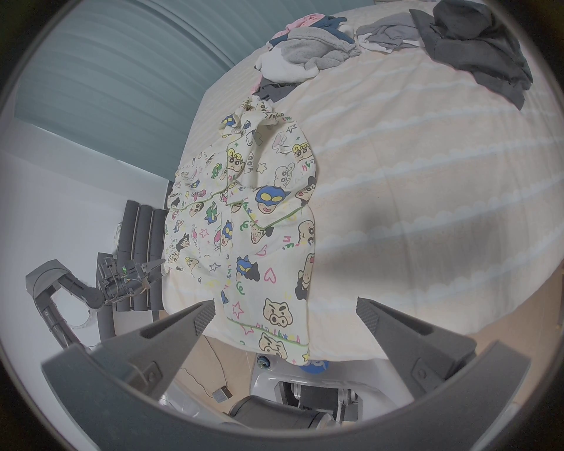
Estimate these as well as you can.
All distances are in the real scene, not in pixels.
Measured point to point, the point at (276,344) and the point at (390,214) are 9.4 inches apart.
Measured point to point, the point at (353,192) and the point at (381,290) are 5.0 inches apart.
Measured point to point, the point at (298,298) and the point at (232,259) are 5.4 inches apart.
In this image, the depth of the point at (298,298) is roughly 7.2 inches.
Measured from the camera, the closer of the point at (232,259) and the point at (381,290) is the point at (381,290).
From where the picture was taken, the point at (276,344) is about 7.6 inches away.
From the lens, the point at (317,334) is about 6.7 inches away.
